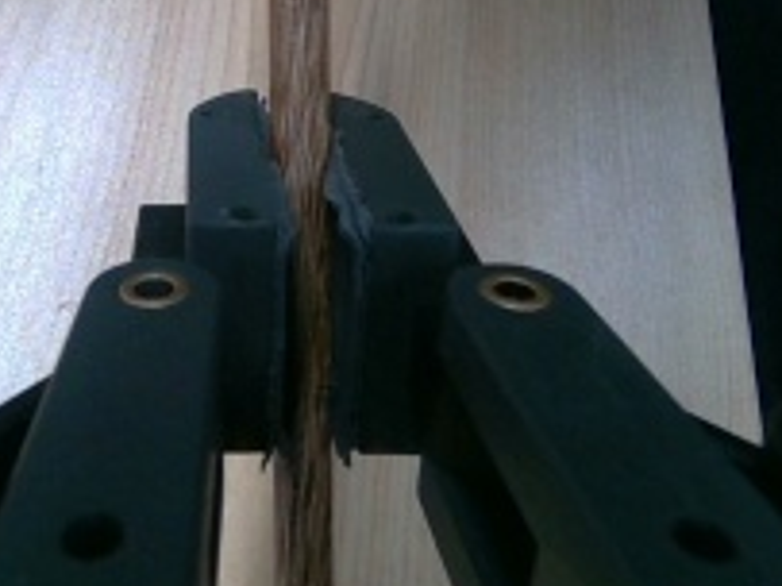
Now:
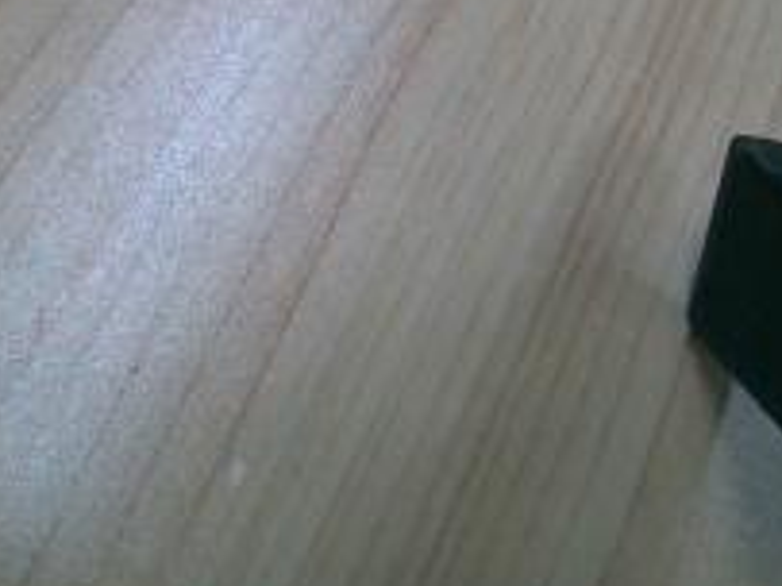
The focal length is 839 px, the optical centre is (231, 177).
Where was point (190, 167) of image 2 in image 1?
out of view
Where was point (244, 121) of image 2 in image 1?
out of view
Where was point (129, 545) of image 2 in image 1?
out of view
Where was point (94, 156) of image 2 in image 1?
out of view
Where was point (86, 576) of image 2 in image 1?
out of view
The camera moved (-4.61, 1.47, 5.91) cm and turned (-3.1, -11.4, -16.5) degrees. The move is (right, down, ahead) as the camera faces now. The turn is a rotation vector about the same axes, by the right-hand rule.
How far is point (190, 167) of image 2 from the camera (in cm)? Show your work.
Same point in image 1: out of view, so can't triangulate
Depth by eye: about 10.4 cm
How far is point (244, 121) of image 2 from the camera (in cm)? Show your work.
Same point in image 1: out of view, so can't triangulate
Depth by eye: about 10.7 cm
